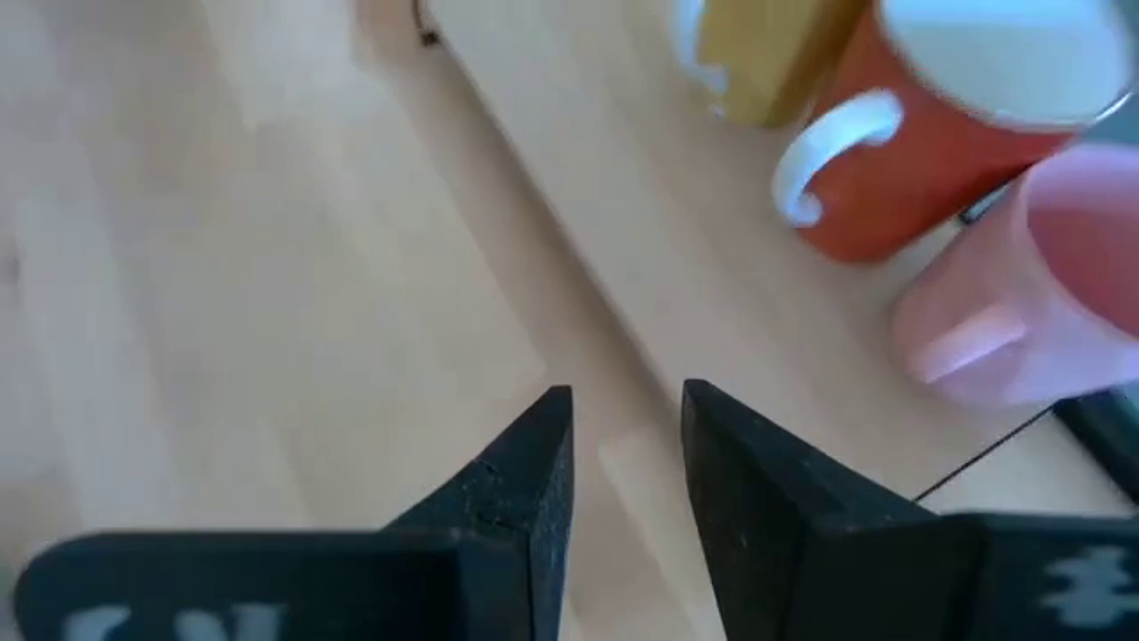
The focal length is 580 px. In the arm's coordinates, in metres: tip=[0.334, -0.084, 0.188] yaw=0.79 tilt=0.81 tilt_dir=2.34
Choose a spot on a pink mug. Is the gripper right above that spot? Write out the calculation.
Pink mug: pixel (1018, 310)
Going straight down, the gripper lands at: (581, 531)
Offset right in the picture ≈ 0.154 m
Offset up in the picture ≈ 0.062 m
Picture right, in the arm's axes = (cos(yaw), sin(yaw)) = (cos(0.79), sin(0.79)) = (0.704, 0.710)
Picture up, in the arm's axes = (-sin(yaw), cos(yaw)) = (-0.710, 0.704)
Move = offset right × picture right + offset up × picture up = 0.154 × (0.704, 0.710) + 0.062 × (-0.710, 0.704) = (0.064, 0.153) m
Target = tip + move = (0.334, -0.084) + (0.064, 0.153) = (0.398, 0.069) m
Length of the move = √(0.064² + 0.153²) = 0.166 m
Lined up (within 0.02 m)? 0.166 ≥ 0.02, so no
